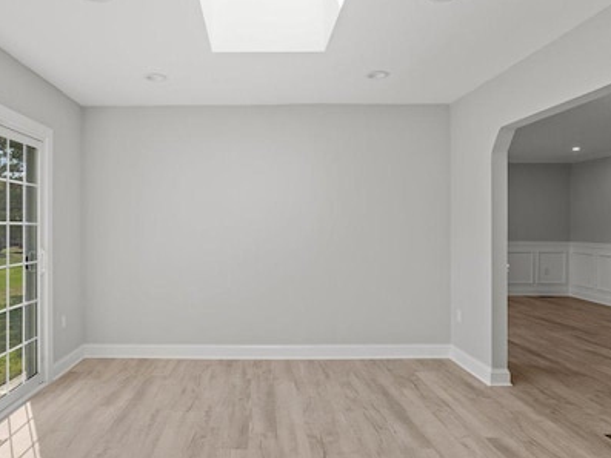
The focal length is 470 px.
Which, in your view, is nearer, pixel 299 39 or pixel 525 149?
pixel 299 39

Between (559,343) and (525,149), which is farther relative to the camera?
(525,149)

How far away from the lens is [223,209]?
474 cm

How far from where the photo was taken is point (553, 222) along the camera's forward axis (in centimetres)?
972

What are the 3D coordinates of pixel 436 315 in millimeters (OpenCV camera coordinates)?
(1297, 883, 4939)

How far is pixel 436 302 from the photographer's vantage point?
16.2ft

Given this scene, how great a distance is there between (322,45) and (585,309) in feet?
22.6

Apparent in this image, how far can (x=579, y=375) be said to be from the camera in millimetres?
4463

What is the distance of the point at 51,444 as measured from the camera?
2693 millimetres

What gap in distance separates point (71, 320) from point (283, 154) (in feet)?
8.66

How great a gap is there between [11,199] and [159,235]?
1543mm

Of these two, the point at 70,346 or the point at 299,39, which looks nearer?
the point at 299,39

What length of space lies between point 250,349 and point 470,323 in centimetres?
210

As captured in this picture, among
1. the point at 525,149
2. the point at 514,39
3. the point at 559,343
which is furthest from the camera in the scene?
the point at 525,149

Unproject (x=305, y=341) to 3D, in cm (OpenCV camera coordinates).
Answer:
(-2, 115, 481)

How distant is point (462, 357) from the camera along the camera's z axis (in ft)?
15.3

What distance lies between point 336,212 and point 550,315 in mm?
4443

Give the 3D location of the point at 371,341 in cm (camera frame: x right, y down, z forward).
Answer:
(65, 115, 486)

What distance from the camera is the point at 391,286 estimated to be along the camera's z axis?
16.1ft

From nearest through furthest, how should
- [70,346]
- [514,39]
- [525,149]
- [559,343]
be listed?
[514,39], [70,346], [559,343], [525,149]

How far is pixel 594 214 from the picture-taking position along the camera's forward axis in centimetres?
919

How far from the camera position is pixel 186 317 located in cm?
468

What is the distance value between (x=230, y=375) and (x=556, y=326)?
469 centimetres
